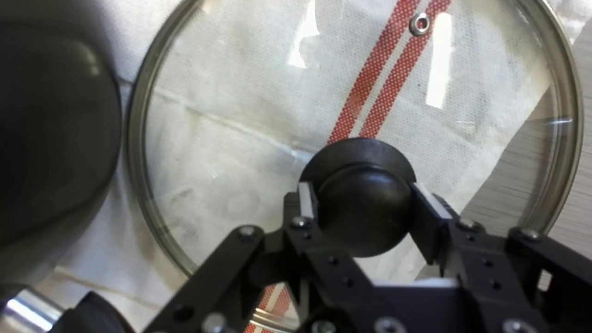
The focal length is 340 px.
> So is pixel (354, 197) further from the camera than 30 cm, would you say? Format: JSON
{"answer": false}
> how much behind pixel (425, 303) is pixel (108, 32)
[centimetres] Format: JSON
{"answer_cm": 8.8}
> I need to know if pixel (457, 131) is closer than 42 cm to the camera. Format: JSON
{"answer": true}
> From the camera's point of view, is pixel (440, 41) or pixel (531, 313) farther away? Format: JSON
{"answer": "pixel (440, 41)"}
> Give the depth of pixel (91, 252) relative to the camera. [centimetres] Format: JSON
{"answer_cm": 22.7}
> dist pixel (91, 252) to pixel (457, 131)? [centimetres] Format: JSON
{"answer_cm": 24.4}
